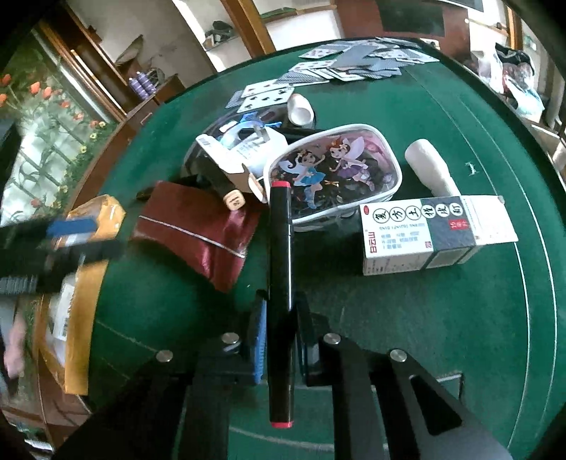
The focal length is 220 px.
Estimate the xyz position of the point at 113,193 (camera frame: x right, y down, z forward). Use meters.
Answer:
(-0.360, -0.099, 0.362)

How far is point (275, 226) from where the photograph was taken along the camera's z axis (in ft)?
0.378

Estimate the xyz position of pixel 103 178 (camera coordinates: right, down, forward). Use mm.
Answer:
(-999, -343, 891)

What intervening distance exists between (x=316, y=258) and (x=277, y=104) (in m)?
0.243

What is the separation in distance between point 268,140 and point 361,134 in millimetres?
89

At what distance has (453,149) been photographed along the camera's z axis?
0.151 metres

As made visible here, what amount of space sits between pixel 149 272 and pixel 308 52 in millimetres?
554

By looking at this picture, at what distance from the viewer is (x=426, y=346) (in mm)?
101

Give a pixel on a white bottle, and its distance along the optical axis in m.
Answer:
(430, 168), 0.129 m

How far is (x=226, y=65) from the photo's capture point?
115.3 centimetres

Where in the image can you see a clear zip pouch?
[336,170]

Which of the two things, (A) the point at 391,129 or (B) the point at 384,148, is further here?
(A) the point at 391,129

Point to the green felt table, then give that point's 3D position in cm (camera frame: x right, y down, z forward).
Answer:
[442, 318], at (10.2, 5.0, 10.4)

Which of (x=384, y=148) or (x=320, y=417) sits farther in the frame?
(x=384, y=148)

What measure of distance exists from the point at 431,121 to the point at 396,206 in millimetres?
162

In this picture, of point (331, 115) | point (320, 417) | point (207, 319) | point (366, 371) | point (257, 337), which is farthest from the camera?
point (331, 115)

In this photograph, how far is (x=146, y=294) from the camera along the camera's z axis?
0.195 metres

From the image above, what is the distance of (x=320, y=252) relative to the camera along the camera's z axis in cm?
15.4

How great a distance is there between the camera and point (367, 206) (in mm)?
119

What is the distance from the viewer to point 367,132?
14.5 centimetres
